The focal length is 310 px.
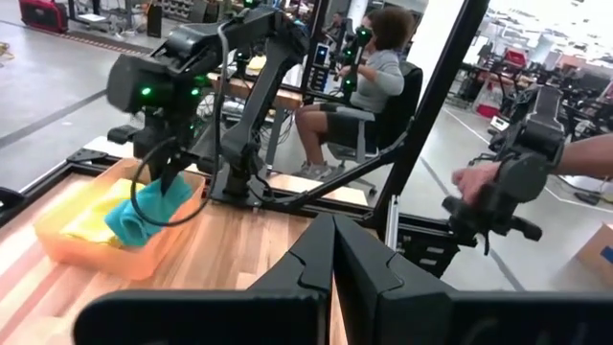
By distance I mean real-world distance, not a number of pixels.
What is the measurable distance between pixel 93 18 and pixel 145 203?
6.218 metres

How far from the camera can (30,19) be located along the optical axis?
178.93 inches

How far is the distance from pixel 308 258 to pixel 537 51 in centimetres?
592.8

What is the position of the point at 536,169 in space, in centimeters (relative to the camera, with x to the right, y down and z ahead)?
(34.6, -0.9, 46.6)

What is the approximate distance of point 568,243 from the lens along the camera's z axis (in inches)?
108.00

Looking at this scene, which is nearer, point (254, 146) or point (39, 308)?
point (39, 308)

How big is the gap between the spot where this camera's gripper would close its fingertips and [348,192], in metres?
0.788

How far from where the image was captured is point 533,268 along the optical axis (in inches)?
90.25

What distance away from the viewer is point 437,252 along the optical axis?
0.810 m

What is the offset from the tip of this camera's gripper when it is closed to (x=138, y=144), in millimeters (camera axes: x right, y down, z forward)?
(-254, -64, 332)

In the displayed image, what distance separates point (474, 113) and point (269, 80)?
5853 millimetres

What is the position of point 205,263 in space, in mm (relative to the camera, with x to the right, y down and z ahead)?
(-189, 161, 567)

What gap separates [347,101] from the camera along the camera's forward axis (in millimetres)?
1976

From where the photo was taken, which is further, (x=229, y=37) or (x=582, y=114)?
(x=582, y=114)

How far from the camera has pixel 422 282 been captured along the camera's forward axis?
0.200 feet

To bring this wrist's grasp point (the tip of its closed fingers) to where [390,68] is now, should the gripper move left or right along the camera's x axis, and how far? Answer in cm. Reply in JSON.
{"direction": "right", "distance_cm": 47.2}

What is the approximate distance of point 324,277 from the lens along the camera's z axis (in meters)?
0.063

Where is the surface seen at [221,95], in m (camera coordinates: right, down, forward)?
(-0.128, -0.117, 0.455)

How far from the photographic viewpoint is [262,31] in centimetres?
52.3

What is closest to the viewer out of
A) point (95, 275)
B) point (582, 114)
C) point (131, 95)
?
point (131, 95)

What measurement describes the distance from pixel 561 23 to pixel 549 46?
30.6 centimetres

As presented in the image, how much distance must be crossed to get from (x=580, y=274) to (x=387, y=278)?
319.0cm

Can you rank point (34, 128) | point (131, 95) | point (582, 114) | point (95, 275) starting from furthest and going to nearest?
1. point (582, 114)
2. point (34, 128)
3. point (95, 275)
4. point (131, 95)

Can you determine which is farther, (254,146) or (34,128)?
(34,128)

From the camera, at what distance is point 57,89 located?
125.02 inches

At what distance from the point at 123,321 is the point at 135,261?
20.48 inches

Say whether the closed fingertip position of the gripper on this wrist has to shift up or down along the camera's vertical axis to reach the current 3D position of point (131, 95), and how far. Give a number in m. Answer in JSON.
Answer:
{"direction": "up", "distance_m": 0.118}
